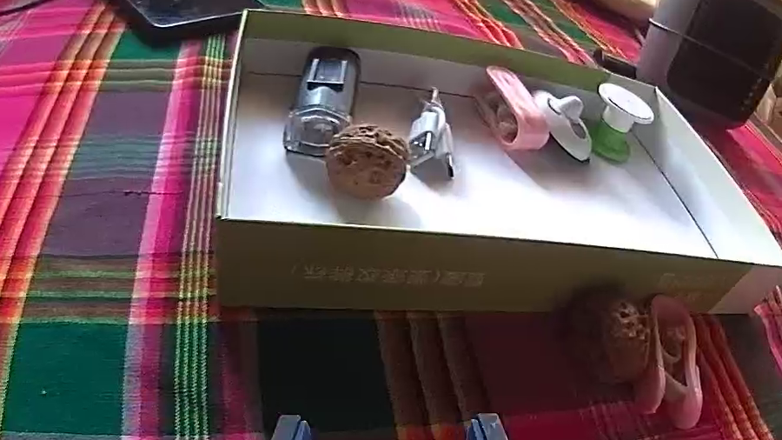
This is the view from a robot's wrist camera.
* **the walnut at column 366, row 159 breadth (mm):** 29
